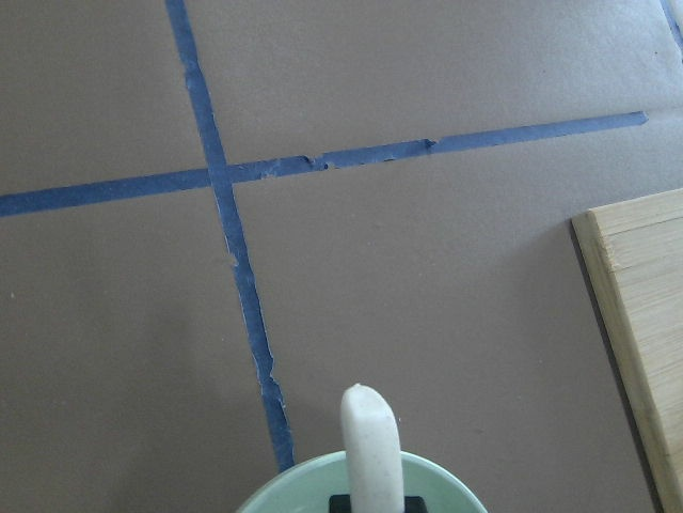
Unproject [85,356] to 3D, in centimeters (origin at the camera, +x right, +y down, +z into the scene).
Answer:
(-11.3, 4.3, 21.9)

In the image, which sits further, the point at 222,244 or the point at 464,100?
the point at 464,100

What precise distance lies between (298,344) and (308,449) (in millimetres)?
51

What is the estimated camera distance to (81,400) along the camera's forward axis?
21.5 centimetres

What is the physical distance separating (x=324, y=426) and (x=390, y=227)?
0.372 feet

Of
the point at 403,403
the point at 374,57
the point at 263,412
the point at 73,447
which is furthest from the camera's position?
the point at 374,57

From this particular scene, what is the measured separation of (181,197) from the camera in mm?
246

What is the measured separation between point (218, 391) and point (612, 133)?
319 mm

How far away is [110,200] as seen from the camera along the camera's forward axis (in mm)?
235

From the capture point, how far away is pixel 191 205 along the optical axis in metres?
0.247

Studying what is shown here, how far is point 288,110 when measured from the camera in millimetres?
274

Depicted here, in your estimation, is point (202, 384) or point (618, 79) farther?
point (618, 79)

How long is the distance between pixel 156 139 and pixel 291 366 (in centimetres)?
13.2

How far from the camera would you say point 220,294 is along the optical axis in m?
0.243

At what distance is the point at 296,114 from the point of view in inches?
10.84

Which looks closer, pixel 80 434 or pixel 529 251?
pixel 80 434

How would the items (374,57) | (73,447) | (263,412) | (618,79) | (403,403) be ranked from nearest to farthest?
(73,447)
(263,412)
(403,403)
(374,57)
(618,79)

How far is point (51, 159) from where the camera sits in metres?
0.230

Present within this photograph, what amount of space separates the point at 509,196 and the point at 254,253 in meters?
0.167

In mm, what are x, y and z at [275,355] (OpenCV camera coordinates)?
(-33, 48, 247)

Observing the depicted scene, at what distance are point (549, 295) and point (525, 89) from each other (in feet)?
0.460

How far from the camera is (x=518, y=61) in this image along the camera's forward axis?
33.9 centimetres

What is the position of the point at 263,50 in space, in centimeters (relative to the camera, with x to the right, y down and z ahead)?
(-4.4, -11.6, 27.6)
